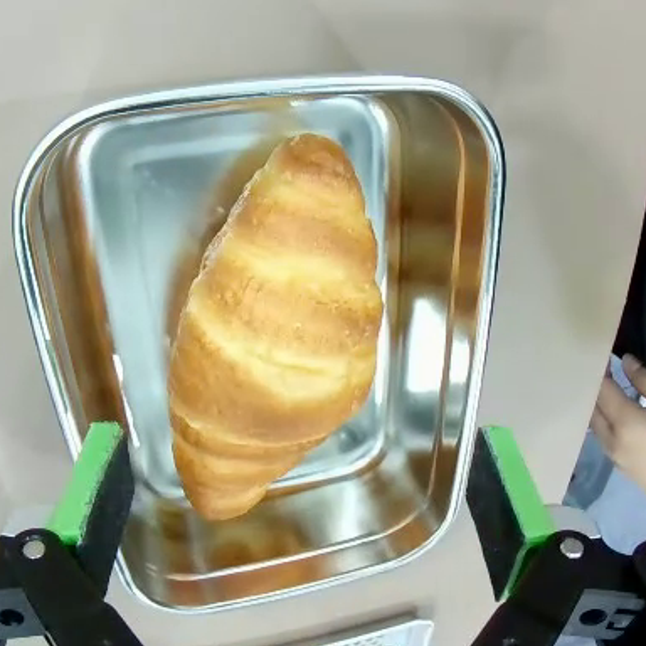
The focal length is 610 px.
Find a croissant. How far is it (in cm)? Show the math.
Position in the image: (276, 322)
Edge pixels: (179, 318), (377, 340)
Size in the image = sqrt((377 - 179)^2 + (340 - 318)^2) = 199 px
Actual size ≈ 6.1 cm
Depth = focal length * actual size / size in the image = 610 * 6.1 / 199 = 18.7 cm
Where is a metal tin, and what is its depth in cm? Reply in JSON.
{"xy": [444, 355], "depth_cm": 20.1}
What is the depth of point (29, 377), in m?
0.206
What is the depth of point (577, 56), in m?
0.212
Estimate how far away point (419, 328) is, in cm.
21.3
